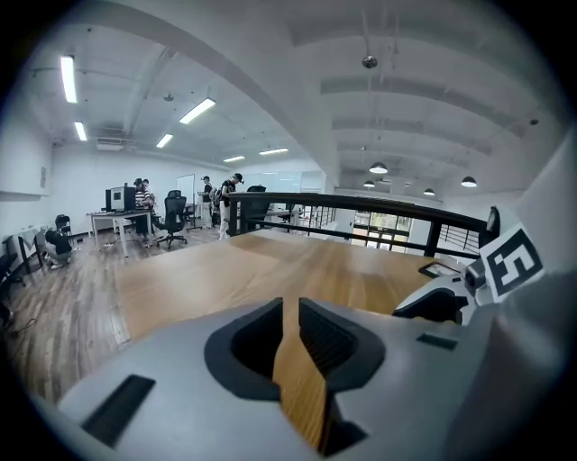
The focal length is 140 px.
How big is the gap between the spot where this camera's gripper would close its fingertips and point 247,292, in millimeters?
215

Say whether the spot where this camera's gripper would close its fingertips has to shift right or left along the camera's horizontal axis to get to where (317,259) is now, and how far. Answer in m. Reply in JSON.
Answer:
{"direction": "right", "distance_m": 0.102}

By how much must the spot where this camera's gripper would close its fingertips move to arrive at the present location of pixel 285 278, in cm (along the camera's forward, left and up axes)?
(23.8, 1.5, -7.3)

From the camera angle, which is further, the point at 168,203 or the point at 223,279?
the point at 168,203

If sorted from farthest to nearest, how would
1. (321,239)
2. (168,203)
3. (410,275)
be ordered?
(168,203) → (321,239) → (410,275)

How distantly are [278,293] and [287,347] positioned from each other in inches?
5.19

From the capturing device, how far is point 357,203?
74.7 centimetres

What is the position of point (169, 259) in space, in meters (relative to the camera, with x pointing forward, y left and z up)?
(0.369, 0.404, -0.097)

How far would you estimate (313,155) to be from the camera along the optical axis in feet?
9.566

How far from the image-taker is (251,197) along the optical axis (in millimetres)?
1086

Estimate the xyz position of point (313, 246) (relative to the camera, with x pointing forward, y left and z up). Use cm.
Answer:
(63.8, -12.1, -7.1)

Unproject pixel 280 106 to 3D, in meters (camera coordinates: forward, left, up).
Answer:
(1.313, 0.087, 1.540)

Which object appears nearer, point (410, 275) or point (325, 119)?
point (410, 275)

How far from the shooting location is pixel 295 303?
0.256 metres

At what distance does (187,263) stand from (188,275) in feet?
0.260

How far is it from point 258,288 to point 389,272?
1.386ft

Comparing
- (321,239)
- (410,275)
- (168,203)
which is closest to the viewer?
(410,275)

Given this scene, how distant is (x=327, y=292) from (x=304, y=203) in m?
0.694

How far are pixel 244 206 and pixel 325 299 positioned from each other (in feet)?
3.471

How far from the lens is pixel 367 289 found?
302 millimetres

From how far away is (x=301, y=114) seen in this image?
177.5cm

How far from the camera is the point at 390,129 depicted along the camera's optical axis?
2.644 metres

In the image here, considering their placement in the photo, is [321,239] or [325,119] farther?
[325,119]

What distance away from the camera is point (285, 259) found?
468 millimetres

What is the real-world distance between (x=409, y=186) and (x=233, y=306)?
254.54 inches

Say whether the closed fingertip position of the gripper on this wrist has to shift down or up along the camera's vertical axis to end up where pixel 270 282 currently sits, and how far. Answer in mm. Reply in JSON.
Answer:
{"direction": "down", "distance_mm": 75}

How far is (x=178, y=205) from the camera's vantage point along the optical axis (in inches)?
90.98
